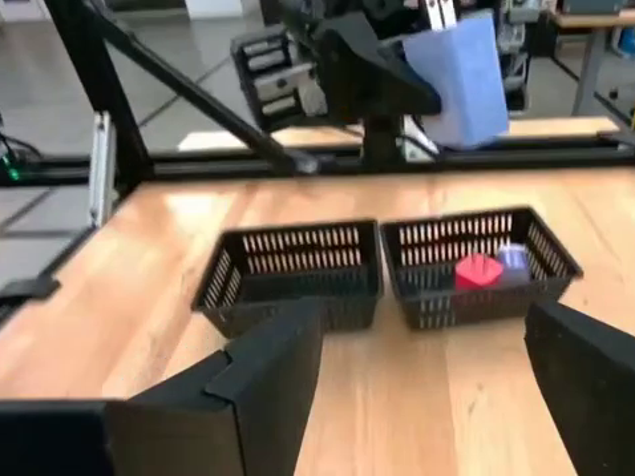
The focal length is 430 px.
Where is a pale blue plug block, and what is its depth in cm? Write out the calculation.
Position in the image: (451, 55)
Endpoints: (447, 29), (476, 145)
Size in the image = √((476 − 447)² + (145 − 29)²) = 120 px
True size ≈ 5.2 cm
Distance = focal length × true size ÷ size in the image = 430 × 5.2 ÷ 120 = 18.6 cm
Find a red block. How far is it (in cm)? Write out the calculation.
Position in the image: (477, 269)
Endpoints: (456, 271), (501, 271)
Size in the image = 501 − 456 = 45 px
True size ≈ 3.7 cm
Distance = focal length × true size ÷ size in the image = 430 × 3.7 ÷ 45 = 35.4 cm
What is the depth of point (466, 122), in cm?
19.7
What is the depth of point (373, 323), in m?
0.376
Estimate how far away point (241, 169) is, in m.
0.603
